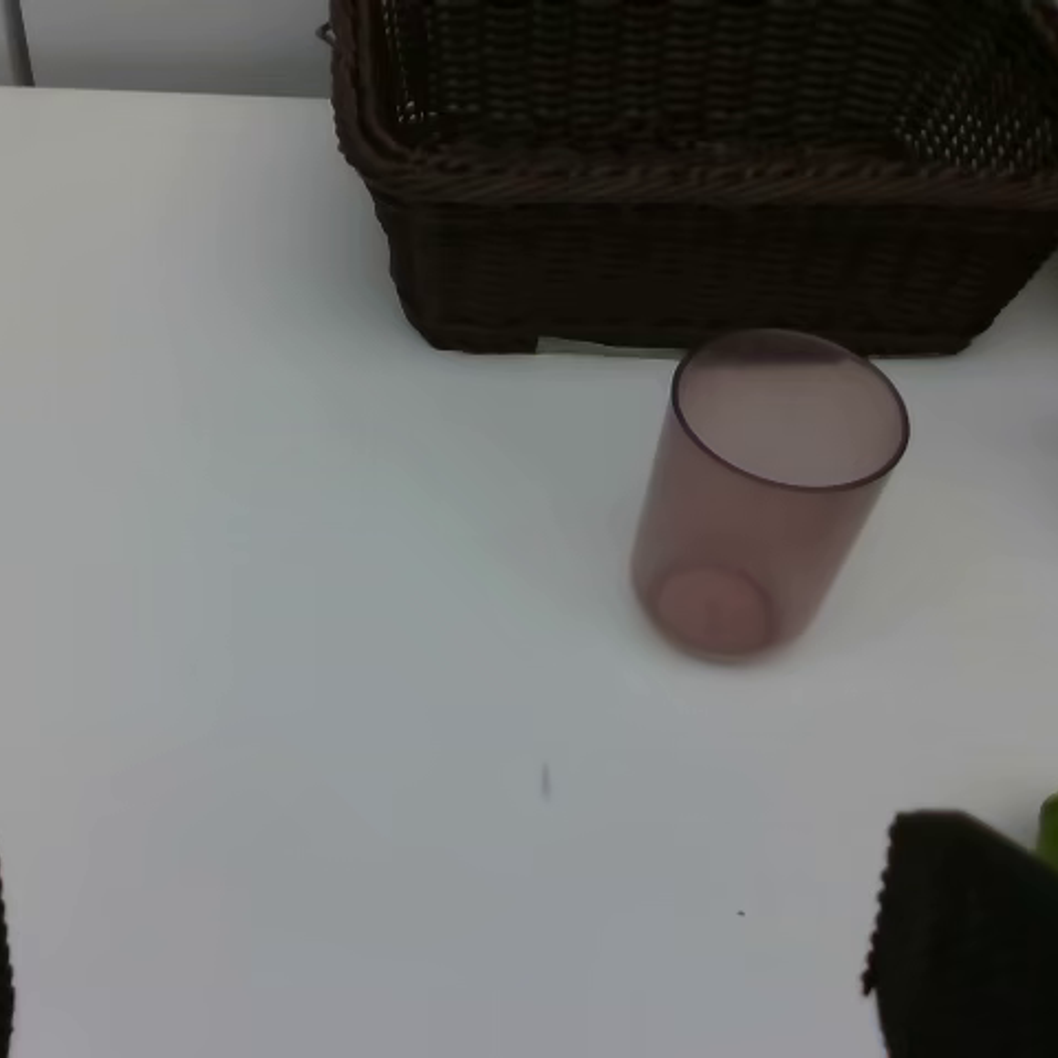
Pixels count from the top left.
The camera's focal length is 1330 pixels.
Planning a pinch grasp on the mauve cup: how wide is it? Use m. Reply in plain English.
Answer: A grasp on the mauve cup requires a jaw opening of about 0.066 m.
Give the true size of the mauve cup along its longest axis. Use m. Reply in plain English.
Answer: The estimated length of the mauve cup is 0.106 m.
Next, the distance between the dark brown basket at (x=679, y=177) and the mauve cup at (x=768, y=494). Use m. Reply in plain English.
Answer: Between the dark brown basket and the mauve cup, the distance is 0.137 m.
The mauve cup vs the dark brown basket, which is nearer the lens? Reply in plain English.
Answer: The nearer to the camera, of the mauve cup and the dark brown basket, is the mauve cup.
